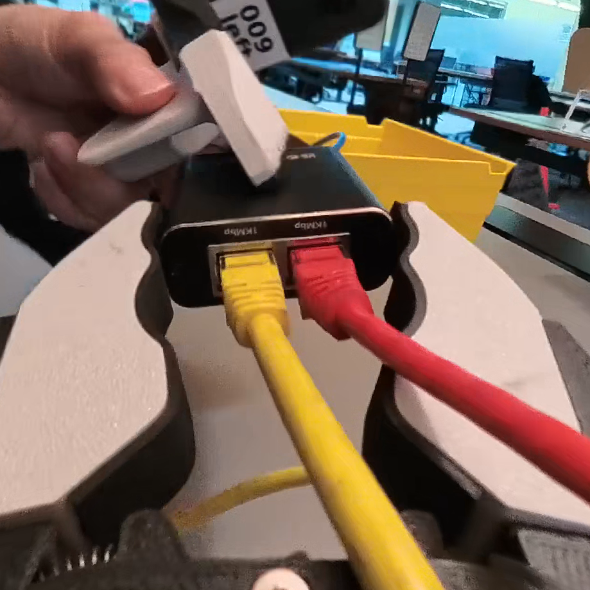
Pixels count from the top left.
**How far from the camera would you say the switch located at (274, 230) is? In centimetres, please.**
11.5 centimetres.

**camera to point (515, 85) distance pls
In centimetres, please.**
434.9 centimetres.

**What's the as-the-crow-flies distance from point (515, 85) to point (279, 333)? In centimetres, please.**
500.1 centimetres.

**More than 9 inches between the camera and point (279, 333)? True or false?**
False.

